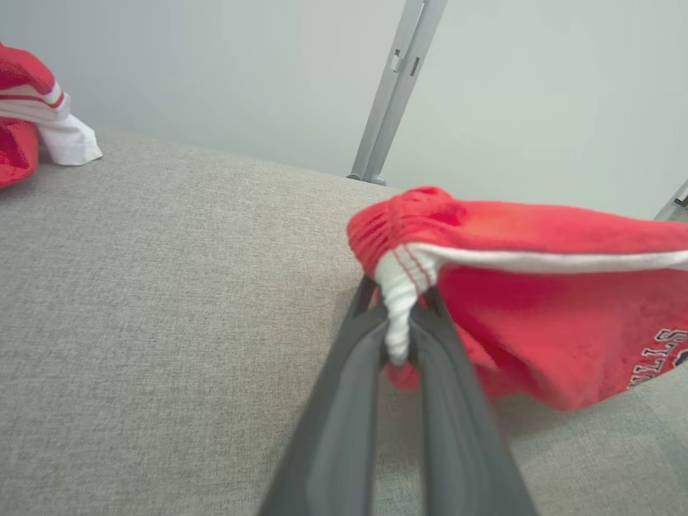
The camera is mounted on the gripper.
Report the depth value at the spot at x=14, y=393. In mm, please. Approx. 159 millimeters
What is the depth separation between the spot at x=421, y=112 and the spot at x=616, y=189, the farther of the two in mm? Approx. 252 millimeters
Is the spot at x=676, y=118 in excess of 600 millimeters from the lens? (yes/no) Yes
Distance between the spot at x=616, y=189 and the spot at x=676, y=118 please
In mm, please. Approx. 232 millimeters
Estimate how far the spot at x=55, y=125 lies from the spot at x=14, y=393 in the physical scene. In mm, please. Approx. 197 millimeters
Please tell me the depth of the spot at x=566, y=195 as seen from the camera. In mm, please. Approx. 908 millimeters
Tell me the distance from the viewpoint to the spot at x=250, y=377. In mm, please. Approx. 196 millimeters
